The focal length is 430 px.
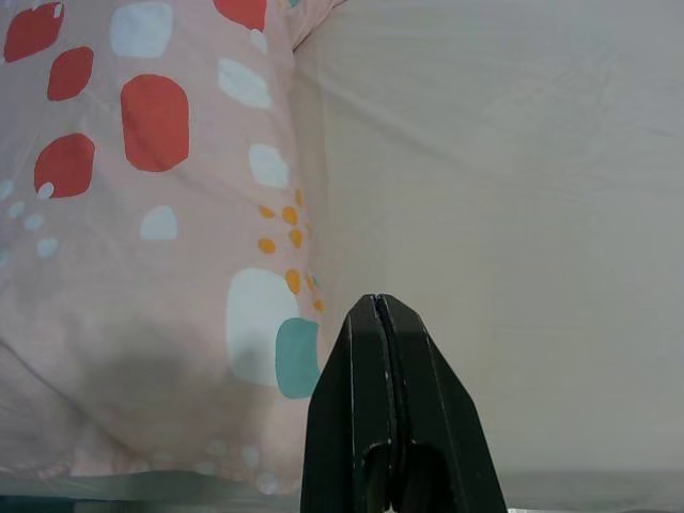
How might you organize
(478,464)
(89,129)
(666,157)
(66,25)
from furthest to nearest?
1. (666,157)
2. (66,25)
3. (89,129)
4. (478,464)

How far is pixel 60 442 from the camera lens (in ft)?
0.850

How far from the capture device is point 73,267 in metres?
0.261

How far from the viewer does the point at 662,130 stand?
0.446 m

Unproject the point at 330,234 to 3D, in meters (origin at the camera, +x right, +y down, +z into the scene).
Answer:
(-0.010, -0.016, 0.399)

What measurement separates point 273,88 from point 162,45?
87 millimetres

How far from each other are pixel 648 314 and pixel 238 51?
1.297ft

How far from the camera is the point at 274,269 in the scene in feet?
0.953

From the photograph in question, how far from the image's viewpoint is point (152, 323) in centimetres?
25.4

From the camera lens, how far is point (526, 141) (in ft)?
1.464

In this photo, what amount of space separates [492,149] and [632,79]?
0.624 feet

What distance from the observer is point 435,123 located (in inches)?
18.14

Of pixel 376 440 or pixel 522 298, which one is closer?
pixel 376 440

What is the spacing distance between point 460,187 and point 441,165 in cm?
3.1

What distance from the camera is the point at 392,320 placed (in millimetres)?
90

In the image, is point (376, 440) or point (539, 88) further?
point (539, 88)

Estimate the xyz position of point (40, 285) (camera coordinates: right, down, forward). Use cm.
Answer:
(-17.6, 1.9, 25.7)

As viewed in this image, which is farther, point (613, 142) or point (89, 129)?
point (613, 142)

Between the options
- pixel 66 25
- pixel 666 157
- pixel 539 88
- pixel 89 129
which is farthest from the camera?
pixel 539 88

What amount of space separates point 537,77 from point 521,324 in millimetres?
293

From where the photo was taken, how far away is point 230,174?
1.009ft

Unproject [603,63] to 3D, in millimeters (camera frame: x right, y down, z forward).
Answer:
(294, -213, 494)

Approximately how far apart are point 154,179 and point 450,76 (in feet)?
1.151
